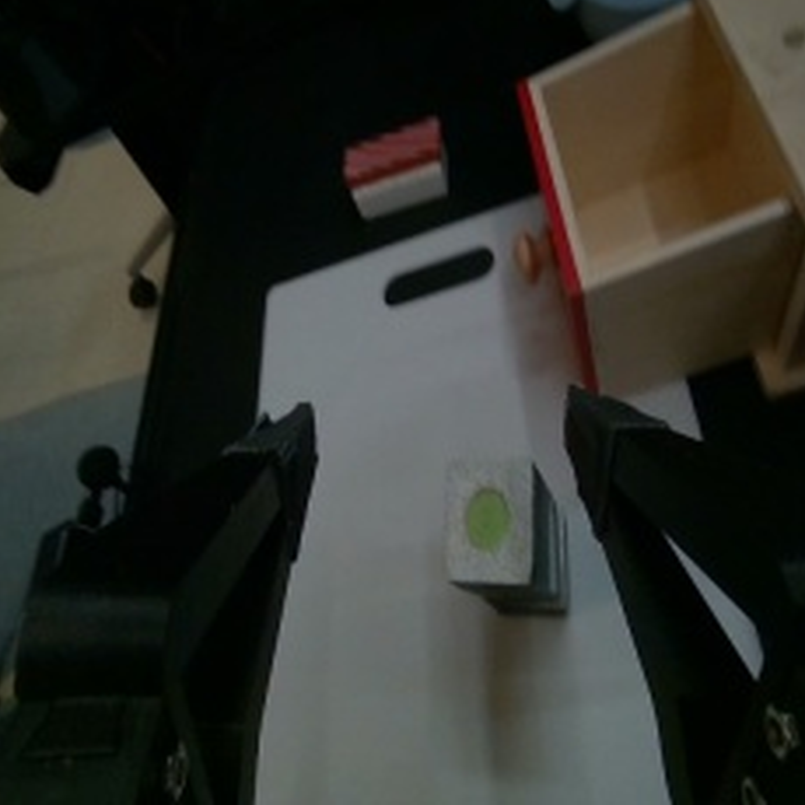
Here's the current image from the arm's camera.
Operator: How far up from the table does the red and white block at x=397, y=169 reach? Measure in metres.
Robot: 0.027
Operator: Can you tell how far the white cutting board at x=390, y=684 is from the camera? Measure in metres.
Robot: 0.274
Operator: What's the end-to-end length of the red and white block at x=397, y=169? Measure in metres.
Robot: 0.071
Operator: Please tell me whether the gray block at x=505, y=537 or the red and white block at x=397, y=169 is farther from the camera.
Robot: red and white block
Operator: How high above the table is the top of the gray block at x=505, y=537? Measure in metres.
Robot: 0.082
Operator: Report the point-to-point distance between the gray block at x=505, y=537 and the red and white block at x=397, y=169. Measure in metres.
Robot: 0.239
